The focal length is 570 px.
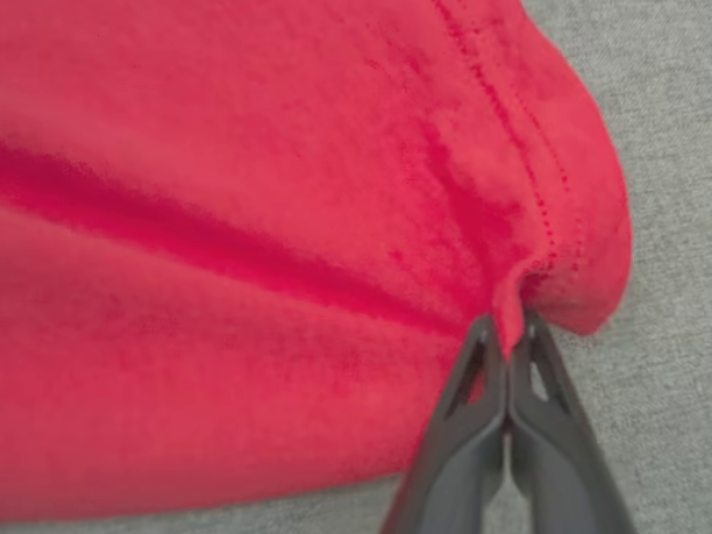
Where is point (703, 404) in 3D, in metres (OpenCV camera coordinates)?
(0.073, 0.030, 0.110)

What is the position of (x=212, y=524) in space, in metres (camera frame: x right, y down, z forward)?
(-0.028, 0.051, 0.119)

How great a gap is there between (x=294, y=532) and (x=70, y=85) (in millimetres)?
114

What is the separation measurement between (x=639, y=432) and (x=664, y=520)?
18mm

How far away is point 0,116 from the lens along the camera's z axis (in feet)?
0.446

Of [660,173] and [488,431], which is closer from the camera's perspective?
[488,431]

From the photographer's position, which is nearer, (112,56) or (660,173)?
(660,173)

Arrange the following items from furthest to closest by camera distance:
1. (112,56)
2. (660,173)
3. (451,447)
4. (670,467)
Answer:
(112,56) > (660,173) > (670,467) > (451,447)

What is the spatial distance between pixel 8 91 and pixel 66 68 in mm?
14

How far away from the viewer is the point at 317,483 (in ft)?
0.377

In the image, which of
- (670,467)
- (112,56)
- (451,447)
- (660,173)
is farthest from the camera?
(112,56)

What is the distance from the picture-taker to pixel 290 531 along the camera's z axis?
115 millimetres

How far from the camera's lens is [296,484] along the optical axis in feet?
0.381

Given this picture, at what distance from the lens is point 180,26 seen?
0.510 feet

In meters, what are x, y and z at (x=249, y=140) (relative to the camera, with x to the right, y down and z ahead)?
(-0.023, -0.028, 0.136)

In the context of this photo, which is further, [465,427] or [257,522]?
[257,522]

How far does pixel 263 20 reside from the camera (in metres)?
0.151

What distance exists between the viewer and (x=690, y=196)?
0.409 ft

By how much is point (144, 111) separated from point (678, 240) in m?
0.126

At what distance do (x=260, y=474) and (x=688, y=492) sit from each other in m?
0.085

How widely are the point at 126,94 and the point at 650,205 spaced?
12.6cm

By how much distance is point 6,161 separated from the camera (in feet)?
0.444

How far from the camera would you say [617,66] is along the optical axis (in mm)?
140
